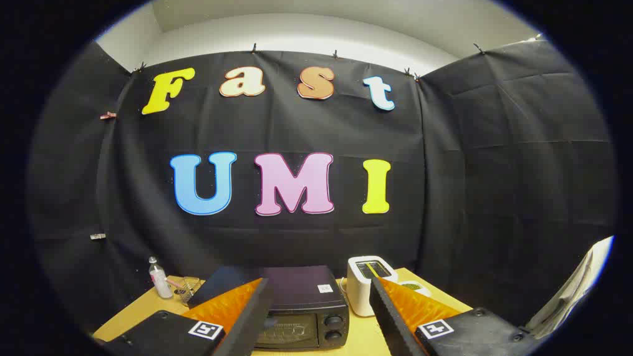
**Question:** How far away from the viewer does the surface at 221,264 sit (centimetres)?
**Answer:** Around 77.7 centimetres.

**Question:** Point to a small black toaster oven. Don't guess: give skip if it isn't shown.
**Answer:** 302,314

